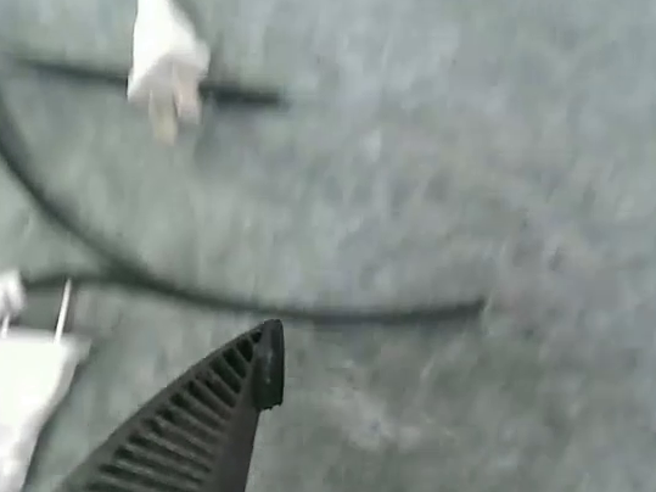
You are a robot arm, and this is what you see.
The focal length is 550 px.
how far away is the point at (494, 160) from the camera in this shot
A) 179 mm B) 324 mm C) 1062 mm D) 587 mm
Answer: A) 179 mm
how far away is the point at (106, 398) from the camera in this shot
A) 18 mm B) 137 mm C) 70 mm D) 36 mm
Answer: B) 137 mm
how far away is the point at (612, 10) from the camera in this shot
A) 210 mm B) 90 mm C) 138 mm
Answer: A) 210 mm
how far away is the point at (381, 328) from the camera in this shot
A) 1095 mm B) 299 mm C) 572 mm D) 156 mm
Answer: D) 156 mm
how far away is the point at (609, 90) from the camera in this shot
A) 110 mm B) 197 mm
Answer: B) 197 mm
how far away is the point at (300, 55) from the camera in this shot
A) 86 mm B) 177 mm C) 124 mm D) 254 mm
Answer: B) 177 mm
